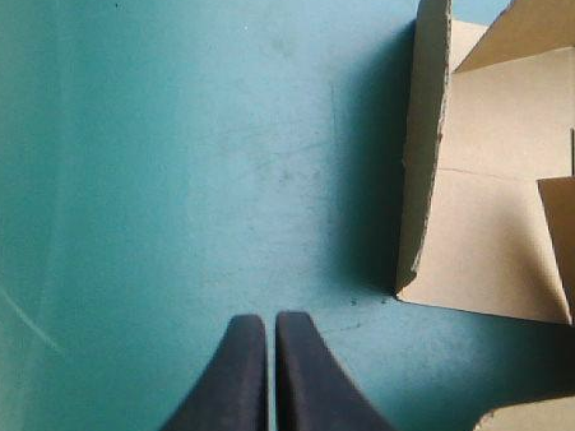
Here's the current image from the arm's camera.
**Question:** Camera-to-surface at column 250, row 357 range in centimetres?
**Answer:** around 9.8 centimeters

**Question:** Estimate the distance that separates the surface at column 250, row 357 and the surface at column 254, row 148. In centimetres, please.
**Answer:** around 26.9 centimeters

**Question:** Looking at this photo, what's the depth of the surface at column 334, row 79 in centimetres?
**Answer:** around 37.6 centimeters

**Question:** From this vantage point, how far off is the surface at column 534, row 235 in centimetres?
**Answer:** around 37.5 centimeters

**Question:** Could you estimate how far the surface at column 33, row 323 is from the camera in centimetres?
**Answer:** around 32.2 centimeters

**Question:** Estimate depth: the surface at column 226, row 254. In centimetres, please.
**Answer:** around 34.5 centimeters

